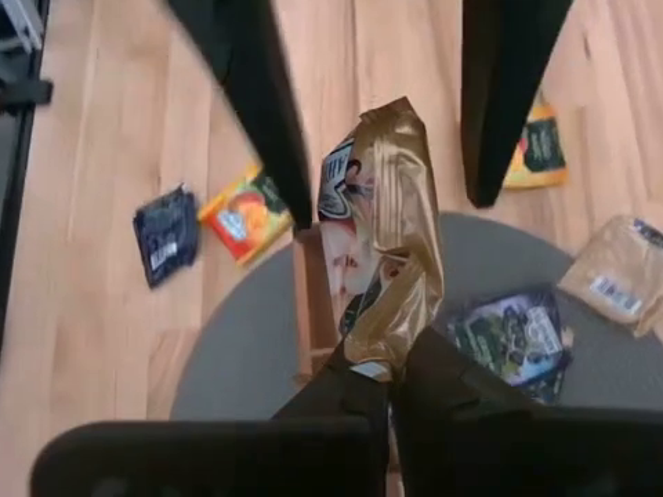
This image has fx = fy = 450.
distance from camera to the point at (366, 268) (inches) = 3.8
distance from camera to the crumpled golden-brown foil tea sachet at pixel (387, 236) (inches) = 3.7
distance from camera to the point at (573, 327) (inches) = 11.8
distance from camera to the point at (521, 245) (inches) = 12.7
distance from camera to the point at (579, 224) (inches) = 12.5
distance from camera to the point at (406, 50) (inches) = 15.0
